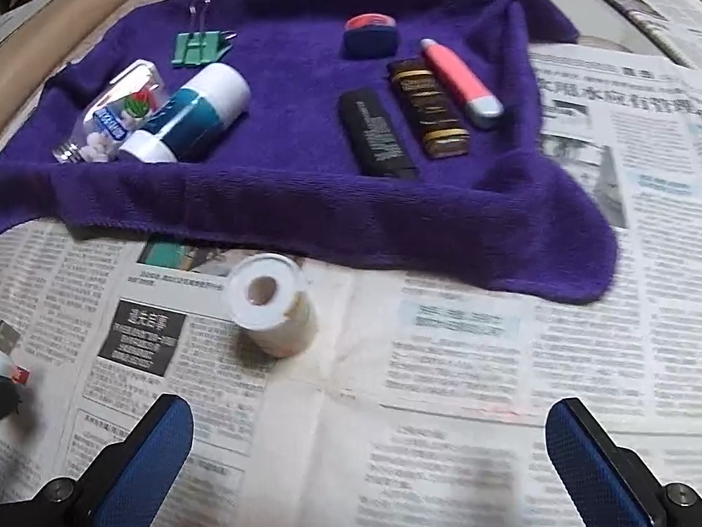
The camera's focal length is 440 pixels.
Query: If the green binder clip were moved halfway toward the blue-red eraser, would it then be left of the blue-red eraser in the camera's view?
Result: Yes.
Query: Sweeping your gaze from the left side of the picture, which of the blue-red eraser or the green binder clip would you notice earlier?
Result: The green binder clip.
